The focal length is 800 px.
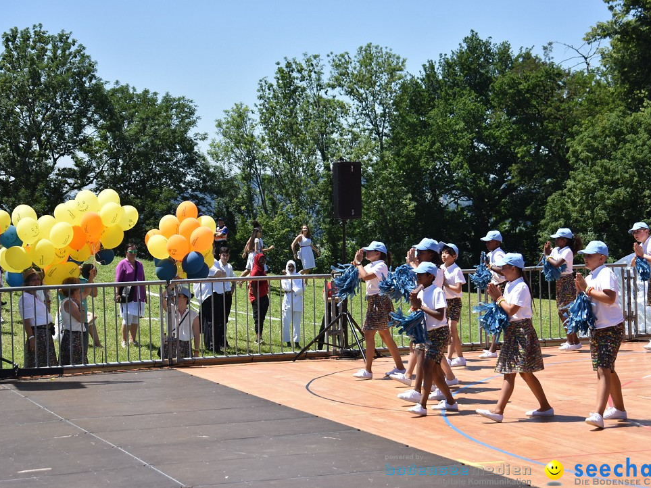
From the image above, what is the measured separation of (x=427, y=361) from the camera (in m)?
8.32

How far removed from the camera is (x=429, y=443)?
7.16 metres

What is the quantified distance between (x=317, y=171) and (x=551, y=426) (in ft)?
162

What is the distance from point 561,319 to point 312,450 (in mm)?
8655

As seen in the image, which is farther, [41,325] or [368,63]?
[368,63]

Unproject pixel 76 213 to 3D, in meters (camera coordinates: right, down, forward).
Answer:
(-3.85, -0.47, 12.41)

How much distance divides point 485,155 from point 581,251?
142ft

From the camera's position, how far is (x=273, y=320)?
60.6ft

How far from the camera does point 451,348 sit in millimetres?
11780

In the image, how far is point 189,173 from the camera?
5686cm

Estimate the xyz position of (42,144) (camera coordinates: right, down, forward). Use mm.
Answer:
(-18077, -6337, 51507)

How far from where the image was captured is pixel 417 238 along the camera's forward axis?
52.7m

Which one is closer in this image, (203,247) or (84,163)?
(203,247)

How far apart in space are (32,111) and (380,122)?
932 inches

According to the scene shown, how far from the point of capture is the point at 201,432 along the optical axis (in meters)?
7.76

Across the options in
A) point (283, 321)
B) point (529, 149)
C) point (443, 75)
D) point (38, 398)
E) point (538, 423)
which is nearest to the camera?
point (538, 423)

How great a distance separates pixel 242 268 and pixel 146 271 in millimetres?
25119

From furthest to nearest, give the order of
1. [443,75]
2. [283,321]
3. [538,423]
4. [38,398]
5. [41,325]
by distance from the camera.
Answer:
[443,75] > [283,321] > [41,325] > [38,398] > [538,423]

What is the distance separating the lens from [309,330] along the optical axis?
55.2 ft

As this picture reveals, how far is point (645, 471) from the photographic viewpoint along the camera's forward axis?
6049 mm

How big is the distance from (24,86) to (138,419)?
46777 millimetres

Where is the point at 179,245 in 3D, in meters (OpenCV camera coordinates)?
(-2.29, 0.03, 12.57)

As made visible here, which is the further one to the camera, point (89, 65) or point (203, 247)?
point (89, 65)
